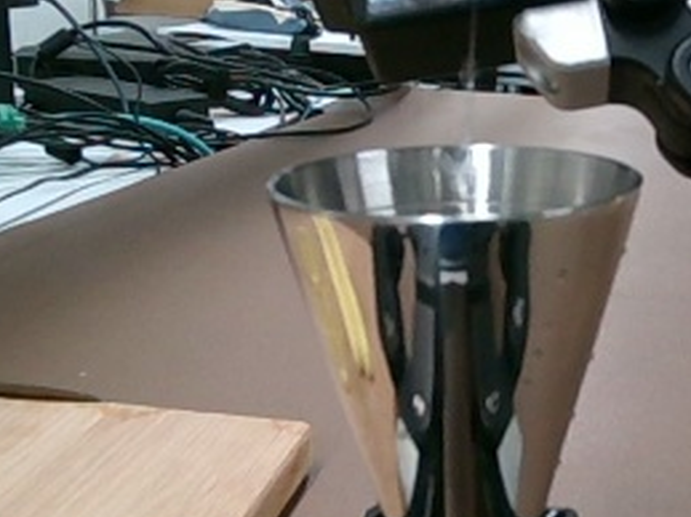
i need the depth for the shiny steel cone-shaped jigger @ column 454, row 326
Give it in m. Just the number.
0.116
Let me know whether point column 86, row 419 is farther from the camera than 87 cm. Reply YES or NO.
NO
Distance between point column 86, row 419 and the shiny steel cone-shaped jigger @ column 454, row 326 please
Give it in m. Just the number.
0.301
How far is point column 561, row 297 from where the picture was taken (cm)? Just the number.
11.7
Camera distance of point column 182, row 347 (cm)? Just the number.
51.1
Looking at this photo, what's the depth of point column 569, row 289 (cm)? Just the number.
11.8
